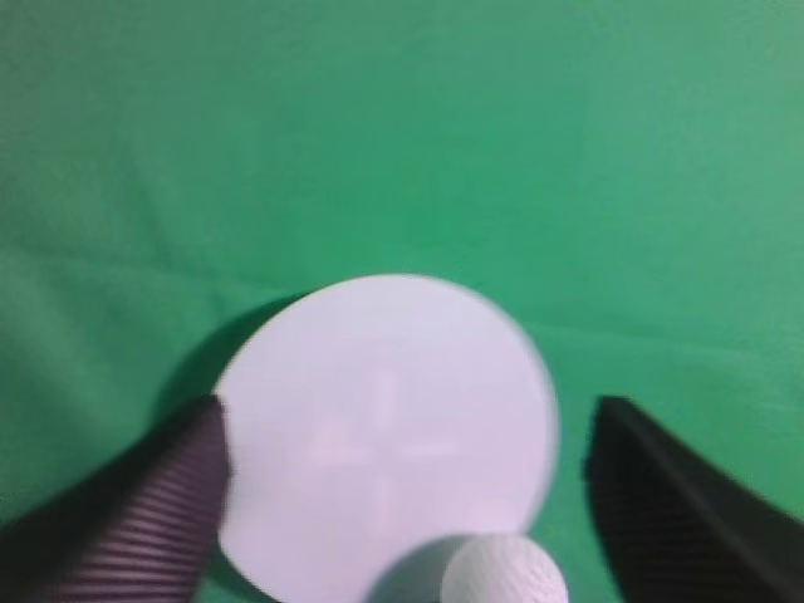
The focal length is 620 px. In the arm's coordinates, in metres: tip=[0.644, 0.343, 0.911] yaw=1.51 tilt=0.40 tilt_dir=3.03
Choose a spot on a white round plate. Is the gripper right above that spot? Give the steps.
White round plate: pixel (392, 417)
Spot straight below the gripper: (403, 379)
Error right in the picture ≈ -0.003 m
Error up in the picture ≈ -0.013 m
Picture right, in the arm's axes = (cos(yaw), sin(yaw)) = (cos(1.51), sin(1.51)) = (0.061, 0.998)
Picture up, in the arm's axes = (-sin(yaw), cos(yaw)) = (-0.998, 0.061)
Move = error right * picture right + error up * picture up = -0.003 * (0.061, 0.998) + (-0.013) * (-0.998, 0.061) = (0.013, -0.004) m
New position = tip + move = (0.644, 0.343) + (0.013, -0.004) = (0.657, 0.339) m
Distance to move = sqrt(0.013^2 + (-0.004)^2) = 0.014 m
Lined up (within 0.02 m)? 0.014 < 0.02, so yes
